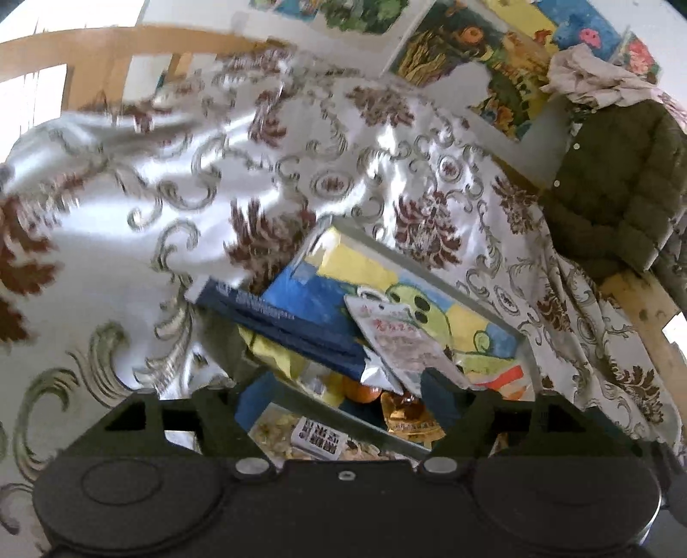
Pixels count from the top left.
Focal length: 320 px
* **the point at (584, 235)/the point at (231, 265) closer to camera:** point at (231, 265)
* **lens-to-navy packet at (284, 326) distance (millimetres):** 230
* **the box at (409, 292) depth from viewpoint (millimetres):** 423
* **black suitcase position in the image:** black suitcase not visible
* **point-to-point distance the jacket at (614, 189)–the point at (284, 71) (millimetres):** 929
* **camera range to the point at (267, 37) (millimetres):** 813
